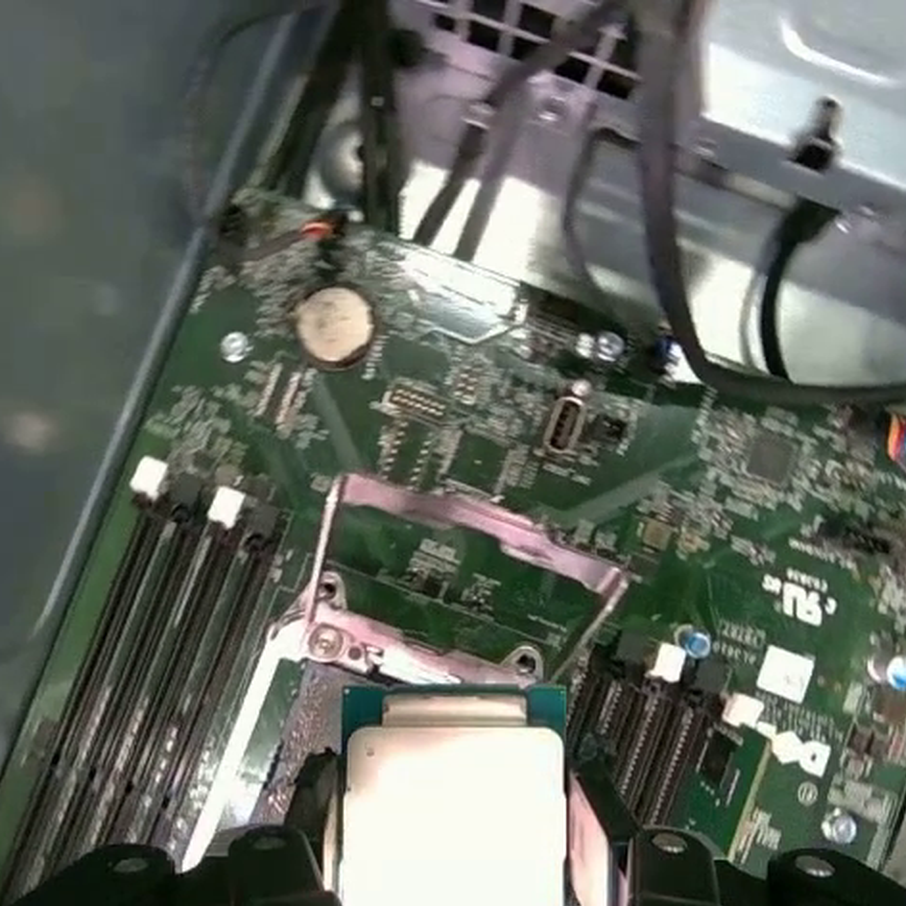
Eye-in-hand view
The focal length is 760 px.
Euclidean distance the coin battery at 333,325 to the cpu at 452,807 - 12.1cm
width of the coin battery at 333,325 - 2.1cm
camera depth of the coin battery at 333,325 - 20.1cm
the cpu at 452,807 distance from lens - 14.7cm
